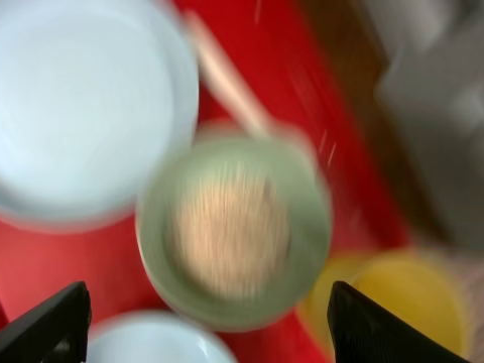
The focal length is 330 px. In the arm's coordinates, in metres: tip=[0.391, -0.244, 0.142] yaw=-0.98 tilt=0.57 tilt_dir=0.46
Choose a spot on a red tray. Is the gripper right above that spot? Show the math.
Red tray: at (8, 265)
Going straight down, the gripper lands at: (195, 251)
Offset right in the picture ≈ -0.132 m
Offset up in the picture ≈ -0.012 m
Picture right, in the arm's axes = (cos(yaw), sin(yaw)) = (cos(-0.98), sin(-0.98)) = (0.557, -0.830)
Picture up, in the arm's axes = (-sin(yaw), cos(yaw)) = (0.830, 0.557)
Move = offset right * picture right + offset up * picture up = -0.132 * (0.557, -0.830) + (-0.012) * (0.830, 0.557) = (-0.083, 0.103) m
Goal = tip + move = (0.391, -0.244) + (-0.083, 0.103) = (0.308, -0.141) m
Length of the move = sqrt((-0.083)^2 + 0.103^2) = 0.132 m
Lined up (within 0.02 m)? 0.132 >= 0.02, so no
